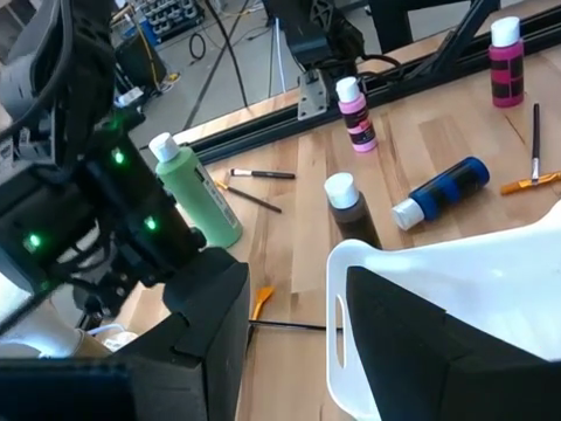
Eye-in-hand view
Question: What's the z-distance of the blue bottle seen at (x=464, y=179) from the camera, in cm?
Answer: 37.3 cm

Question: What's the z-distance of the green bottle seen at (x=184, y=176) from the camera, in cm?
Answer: 42.8 cm

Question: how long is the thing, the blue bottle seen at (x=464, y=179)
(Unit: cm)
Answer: 10.3 cm

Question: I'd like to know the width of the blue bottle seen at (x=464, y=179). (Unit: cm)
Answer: 3.0 cm

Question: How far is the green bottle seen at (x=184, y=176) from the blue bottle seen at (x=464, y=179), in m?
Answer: 0.294 m

